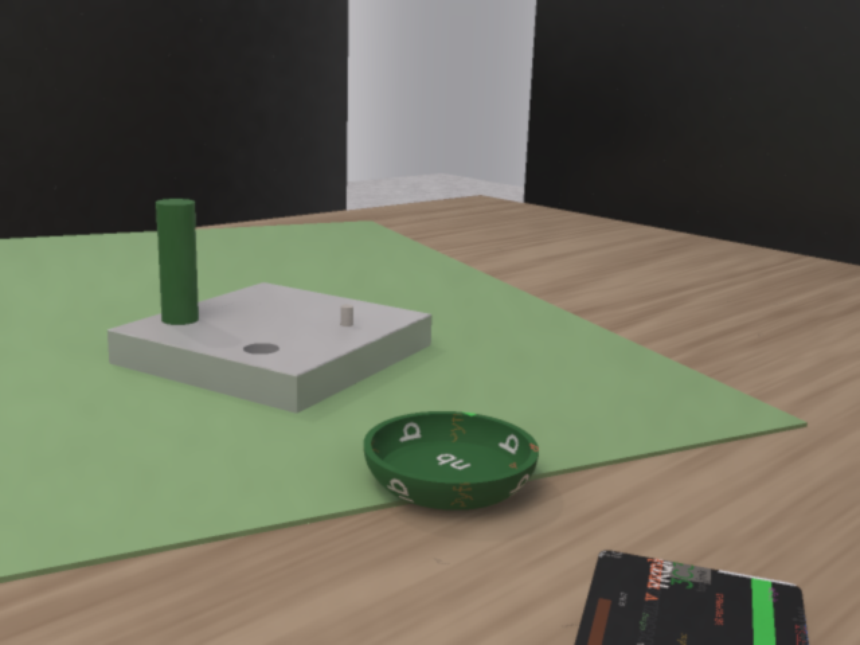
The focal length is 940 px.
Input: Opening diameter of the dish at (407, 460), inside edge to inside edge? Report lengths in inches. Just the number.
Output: 2
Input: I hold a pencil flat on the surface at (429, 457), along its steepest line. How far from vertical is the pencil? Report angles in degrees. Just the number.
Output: 90
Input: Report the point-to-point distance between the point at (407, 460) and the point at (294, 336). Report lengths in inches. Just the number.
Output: 4
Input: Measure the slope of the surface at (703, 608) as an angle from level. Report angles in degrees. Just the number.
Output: 0
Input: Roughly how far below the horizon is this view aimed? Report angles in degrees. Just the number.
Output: 16
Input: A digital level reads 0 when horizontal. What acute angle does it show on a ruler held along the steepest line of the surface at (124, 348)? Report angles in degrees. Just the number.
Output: 90
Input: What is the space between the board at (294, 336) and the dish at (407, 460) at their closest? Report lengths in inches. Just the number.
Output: 2
